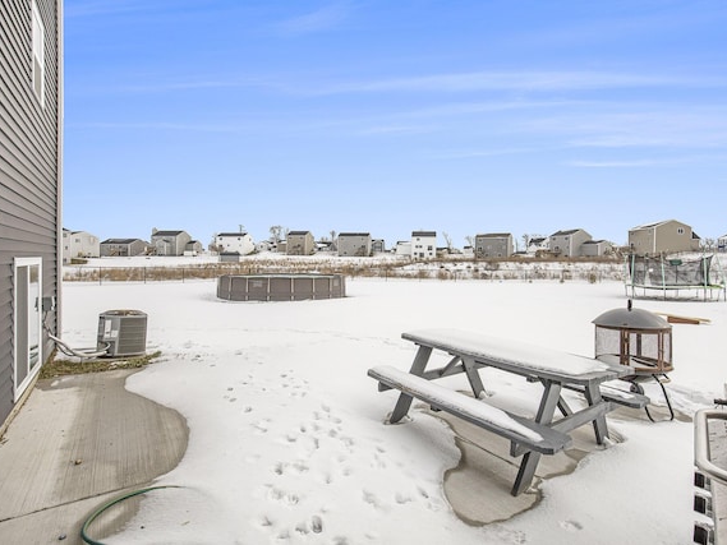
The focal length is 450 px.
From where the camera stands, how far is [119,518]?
9.02ft

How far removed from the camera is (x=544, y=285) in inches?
924

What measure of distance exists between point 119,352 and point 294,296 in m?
8.96

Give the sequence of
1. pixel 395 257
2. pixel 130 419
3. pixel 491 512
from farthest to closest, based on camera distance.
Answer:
pixel 395 257 → pixel 130 419 → pixel 491 512

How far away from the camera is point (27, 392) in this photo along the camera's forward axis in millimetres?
5191

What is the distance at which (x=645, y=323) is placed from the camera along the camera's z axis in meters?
4.61

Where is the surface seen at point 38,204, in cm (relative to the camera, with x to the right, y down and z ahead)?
(-439, -92, 623)

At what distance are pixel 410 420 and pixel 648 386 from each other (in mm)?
3553

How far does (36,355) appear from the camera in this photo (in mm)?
5995

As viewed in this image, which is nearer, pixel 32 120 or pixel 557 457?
pixel 557 457

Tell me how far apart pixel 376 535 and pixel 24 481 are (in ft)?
8.30

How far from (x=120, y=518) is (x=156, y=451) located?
0.99 m

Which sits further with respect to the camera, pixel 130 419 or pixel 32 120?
pixel 32 120

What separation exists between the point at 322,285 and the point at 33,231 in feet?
34.8

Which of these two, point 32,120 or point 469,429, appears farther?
point 32,120

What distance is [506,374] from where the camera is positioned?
604 centimetres

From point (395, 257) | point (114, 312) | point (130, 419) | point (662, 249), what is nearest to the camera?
point (130, 419)

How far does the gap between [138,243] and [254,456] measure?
80216 millimetres

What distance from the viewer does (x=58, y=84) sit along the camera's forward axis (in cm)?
758

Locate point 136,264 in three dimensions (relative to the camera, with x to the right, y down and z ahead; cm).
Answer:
(-2277, -76, 4600)

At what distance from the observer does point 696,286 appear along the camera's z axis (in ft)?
53.1

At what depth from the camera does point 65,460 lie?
357 cm

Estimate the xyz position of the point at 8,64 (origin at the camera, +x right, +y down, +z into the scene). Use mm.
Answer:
(-3381, -1984, 4392)
